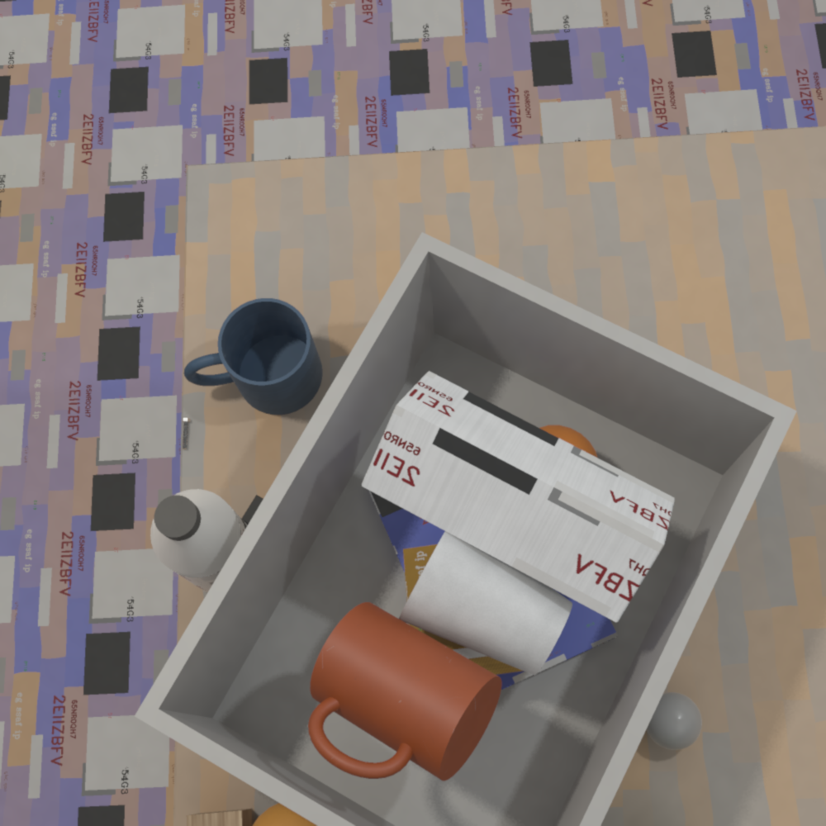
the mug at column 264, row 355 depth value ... 998 mm
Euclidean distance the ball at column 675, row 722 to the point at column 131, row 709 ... 1187 mm
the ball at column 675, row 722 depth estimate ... 852 mm
